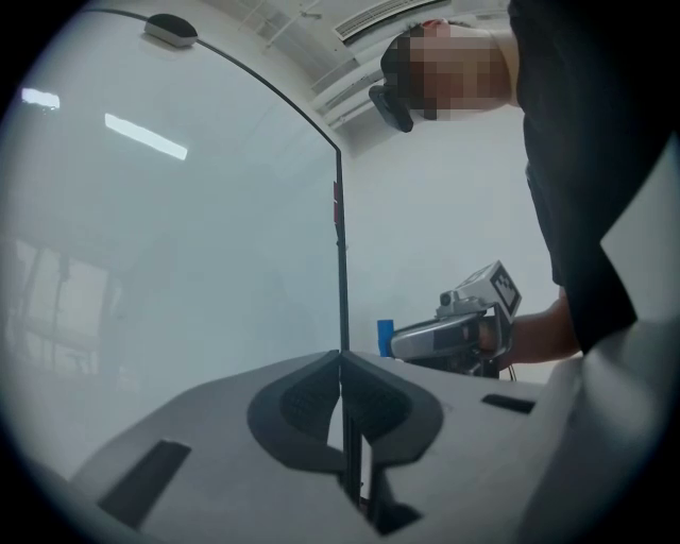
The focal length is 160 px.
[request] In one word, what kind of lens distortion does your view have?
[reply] Fisheye
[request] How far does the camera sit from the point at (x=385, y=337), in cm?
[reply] The camera is 15.8 cm from the point at (x=385, y=337).
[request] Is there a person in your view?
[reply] Yes, on the right side.
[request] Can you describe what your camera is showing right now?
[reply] A fisheye view shows dark gripper jaws in front of a large glossy white board, with a person in dark clothing holding a grey device on the right.
